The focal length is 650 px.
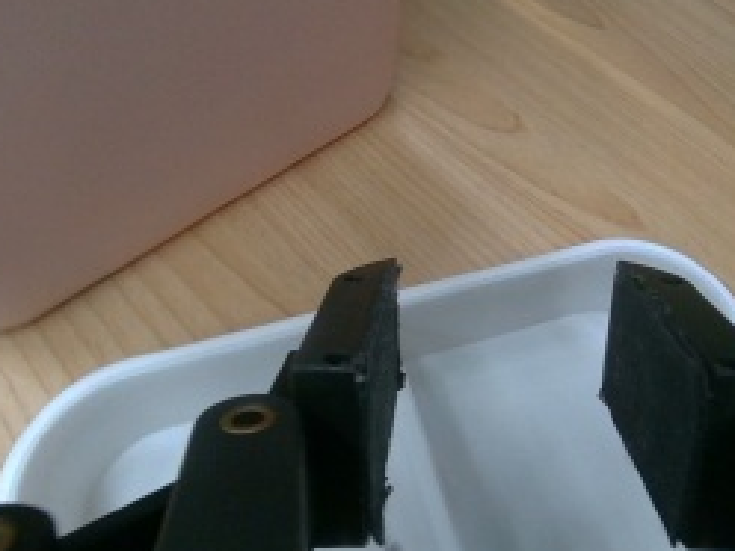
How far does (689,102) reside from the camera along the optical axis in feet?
0.70

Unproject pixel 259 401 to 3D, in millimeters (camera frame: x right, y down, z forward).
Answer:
(-12, 14, 75)

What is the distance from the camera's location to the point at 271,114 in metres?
0.18

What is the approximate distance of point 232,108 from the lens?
167mm

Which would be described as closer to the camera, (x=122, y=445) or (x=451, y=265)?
(x=122, y=445)

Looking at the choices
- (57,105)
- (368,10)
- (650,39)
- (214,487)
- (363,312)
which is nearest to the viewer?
(214,487)

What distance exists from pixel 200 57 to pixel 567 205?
4.31 inches

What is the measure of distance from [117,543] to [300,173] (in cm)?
14.2

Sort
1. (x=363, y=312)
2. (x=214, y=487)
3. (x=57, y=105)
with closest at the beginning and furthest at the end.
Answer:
(x=214, y=487), (x=363, y=312), (x=57, y=105)

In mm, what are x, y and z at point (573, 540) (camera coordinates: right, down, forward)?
(47, 61, 142)

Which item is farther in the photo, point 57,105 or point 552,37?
point 552,37

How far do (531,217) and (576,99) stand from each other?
55 mm

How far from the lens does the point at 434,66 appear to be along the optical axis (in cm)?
22.2

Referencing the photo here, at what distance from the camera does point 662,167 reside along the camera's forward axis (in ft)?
0.65

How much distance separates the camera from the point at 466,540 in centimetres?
14.3

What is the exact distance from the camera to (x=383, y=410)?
0.09 meters

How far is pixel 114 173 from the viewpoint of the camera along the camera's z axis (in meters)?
0.16

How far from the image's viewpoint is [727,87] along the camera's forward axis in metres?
0.22

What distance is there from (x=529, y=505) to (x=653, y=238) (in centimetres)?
8.9

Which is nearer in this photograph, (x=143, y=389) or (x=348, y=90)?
(x=143, y=389)

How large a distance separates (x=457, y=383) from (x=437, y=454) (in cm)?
1.9

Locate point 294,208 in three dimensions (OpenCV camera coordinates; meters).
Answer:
(-0.020, -0.019, 0.191)

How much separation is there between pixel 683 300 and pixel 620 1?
0.653 ft
